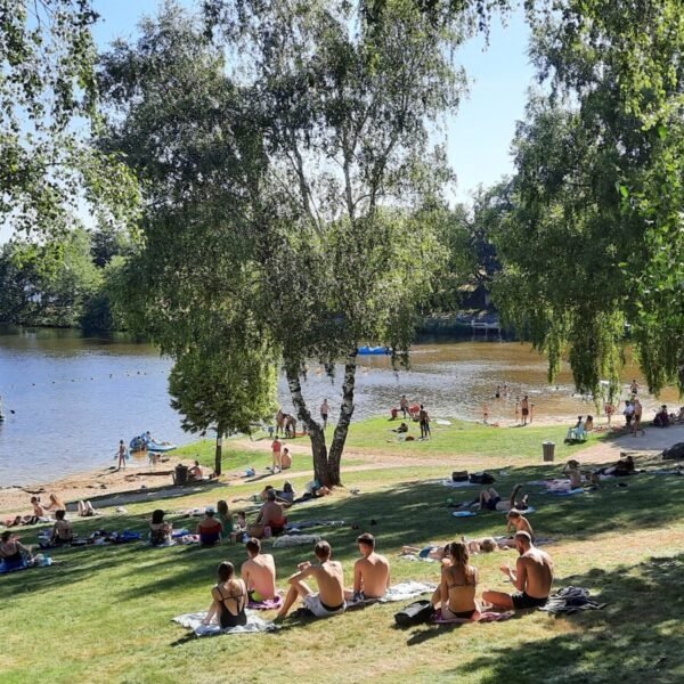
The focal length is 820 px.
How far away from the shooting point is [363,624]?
1042 cm

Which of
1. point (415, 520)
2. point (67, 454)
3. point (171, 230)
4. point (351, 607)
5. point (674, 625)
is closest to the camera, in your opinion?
point (674, 625)

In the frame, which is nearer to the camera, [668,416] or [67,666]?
[67,666]

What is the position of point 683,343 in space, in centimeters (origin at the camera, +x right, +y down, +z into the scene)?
(955, 5, 2295)

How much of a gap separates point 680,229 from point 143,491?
980 inches

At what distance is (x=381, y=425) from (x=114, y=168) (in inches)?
1196

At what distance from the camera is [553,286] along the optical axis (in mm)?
22625

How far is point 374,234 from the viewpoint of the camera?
2300cm

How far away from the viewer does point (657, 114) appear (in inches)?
512

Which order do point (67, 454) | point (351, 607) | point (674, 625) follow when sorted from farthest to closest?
point (67, 454) > point (351, 607) > point (674, 625)

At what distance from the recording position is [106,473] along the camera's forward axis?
38.4 m

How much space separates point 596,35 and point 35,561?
51.8ft

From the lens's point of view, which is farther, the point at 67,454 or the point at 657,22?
the point at 67,454

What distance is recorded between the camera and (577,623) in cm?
970

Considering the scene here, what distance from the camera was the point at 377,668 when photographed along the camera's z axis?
29.2 feet

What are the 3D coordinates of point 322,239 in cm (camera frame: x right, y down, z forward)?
(-56, -286, 2302)

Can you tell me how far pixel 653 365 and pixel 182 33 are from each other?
16.7 metres

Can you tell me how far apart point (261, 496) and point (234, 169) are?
9.37 meters

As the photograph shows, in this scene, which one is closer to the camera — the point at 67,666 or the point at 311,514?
the point at 67,666

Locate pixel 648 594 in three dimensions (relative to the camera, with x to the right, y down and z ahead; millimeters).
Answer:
(3910, 3225, 10484)

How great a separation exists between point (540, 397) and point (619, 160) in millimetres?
34070

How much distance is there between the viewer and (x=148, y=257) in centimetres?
2119

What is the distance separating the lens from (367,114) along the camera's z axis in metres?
22.8
